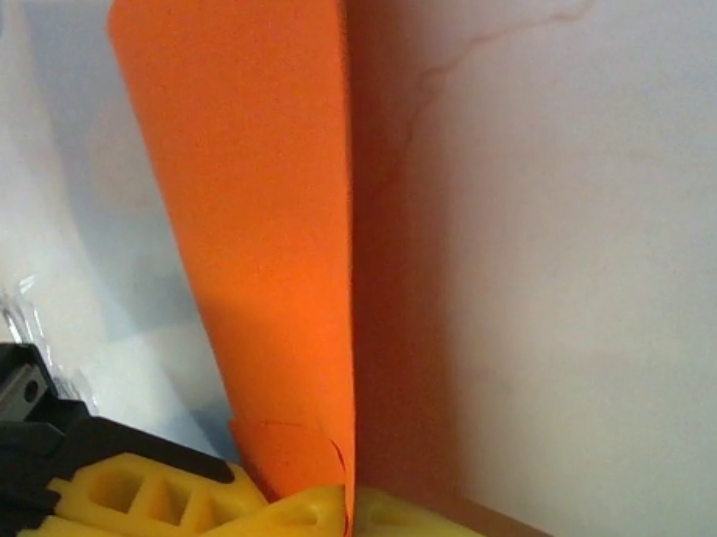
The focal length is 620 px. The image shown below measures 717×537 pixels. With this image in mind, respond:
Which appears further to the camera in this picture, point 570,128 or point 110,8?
point 110,8

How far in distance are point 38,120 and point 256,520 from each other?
0.225 meters

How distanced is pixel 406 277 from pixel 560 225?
0.028 meters

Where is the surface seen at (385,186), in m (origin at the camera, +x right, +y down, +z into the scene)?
(0.004, -0.012, 0.090)

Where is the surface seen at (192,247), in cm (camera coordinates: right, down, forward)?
(-4.0, -0.5, 14.7)

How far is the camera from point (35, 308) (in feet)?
1.241

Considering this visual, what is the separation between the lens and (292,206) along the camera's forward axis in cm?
10.9

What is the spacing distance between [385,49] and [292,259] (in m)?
0.043

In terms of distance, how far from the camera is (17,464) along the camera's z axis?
12.9 centimetres

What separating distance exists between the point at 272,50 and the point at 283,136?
14 millimetres

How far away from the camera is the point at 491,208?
76 mm

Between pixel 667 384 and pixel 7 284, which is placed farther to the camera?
pixel 7 284

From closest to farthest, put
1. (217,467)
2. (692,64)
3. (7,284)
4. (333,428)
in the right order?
1. (692,64)
2. (333,428)
3. (217,467)
4. (7,284)

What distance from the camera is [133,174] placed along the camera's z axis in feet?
0.566

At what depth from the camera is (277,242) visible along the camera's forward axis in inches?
4.56

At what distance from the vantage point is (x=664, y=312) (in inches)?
2.45

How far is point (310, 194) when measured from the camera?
104mm

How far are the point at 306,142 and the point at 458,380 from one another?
45 mm

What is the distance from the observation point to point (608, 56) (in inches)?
2.39

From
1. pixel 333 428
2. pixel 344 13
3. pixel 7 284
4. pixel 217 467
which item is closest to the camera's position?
pixel 344 13

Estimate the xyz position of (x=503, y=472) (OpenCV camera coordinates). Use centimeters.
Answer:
(2.0, 2.9, 8.6)

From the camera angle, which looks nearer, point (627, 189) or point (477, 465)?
point (627, 189)

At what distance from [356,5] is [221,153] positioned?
0.048 metres
